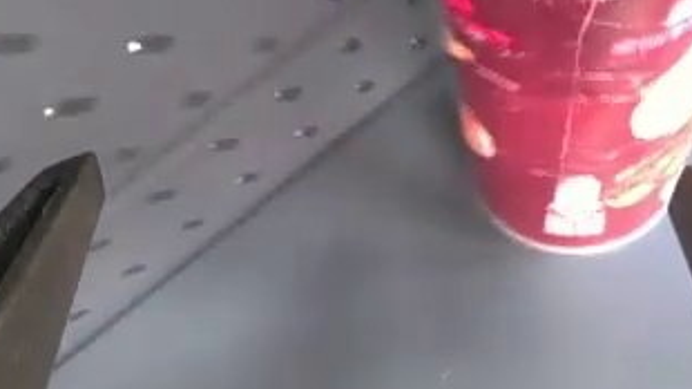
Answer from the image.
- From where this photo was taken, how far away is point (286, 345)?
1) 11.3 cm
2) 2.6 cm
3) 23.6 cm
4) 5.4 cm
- 3)
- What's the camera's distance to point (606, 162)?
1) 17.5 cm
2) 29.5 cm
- 1)
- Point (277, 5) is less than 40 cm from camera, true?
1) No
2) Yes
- 2)
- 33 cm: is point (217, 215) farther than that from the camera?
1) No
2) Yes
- 1)
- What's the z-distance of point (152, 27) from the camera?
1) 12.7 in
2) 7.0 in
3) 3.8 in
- 2)
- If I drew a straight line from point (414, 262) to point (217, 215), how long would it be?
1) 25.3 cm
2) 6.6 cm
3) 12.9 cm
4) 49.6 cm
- 2)
